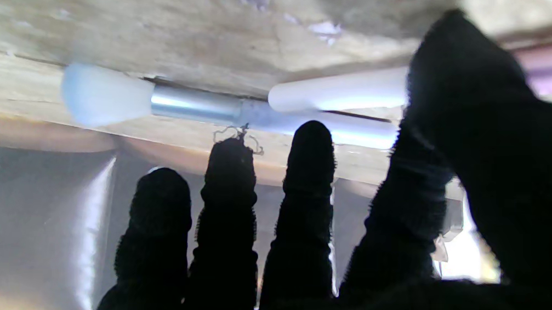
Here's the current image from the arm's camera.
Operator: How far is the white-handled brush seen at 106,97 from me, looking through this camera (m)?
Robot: 0.125 meters
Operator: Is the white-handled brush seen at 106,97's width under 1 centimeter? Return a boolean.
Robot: False
